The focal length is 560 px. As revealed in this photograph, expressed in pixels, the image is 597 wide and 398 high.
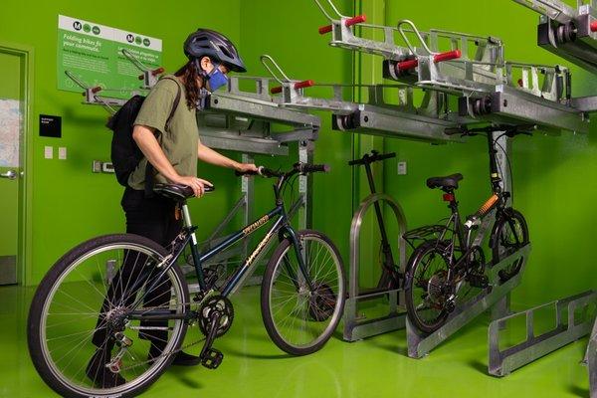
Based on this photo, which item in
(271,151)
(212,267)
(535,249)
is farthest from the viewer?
(271,151)

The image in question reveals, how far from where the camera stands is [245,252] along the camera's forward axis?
446 centimetres

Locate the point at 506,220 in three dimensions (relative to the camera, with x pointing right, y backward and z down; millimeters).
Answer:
(1201, -3197, 123)

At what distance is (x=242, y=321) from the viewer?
3520 mm

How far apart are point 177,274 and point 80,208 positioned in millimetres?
3184

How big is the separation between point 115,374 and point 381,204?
9.53ft

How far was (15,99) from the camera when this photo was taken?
471 cm

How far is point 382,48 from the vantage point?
2.59 m

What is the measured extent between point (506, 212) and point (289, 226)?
1342 mm

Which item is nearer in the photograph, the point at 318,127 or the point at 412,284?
the point at 412,284

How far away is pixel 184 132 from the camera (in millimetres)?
2348

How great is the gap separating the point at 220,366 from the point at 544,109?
2091mm

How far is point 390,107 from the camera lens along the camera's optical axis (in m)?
3.20

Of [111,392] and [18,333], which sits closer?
[111,392]

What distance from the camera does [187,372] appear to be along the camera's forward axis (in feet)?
8.27

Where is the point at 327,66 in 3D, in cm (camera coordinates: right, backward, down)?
(27, -512, -122)

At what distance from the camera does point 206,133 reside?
4.26 metres

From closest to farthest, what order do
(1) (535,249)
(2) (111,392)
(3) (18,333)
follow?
(2) (111,392) < (3) (18,333) < (1) (535,249)

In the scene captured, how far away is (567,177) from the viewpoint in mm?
3689

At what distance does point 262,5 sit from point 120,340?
4.58m

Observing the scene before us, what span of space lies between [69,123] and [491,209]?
367cm

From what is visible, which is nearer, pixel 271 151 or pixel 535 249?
pixel 535 249

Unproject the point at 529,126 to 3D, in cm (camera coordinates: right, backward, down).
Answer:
(129, -309, -40)
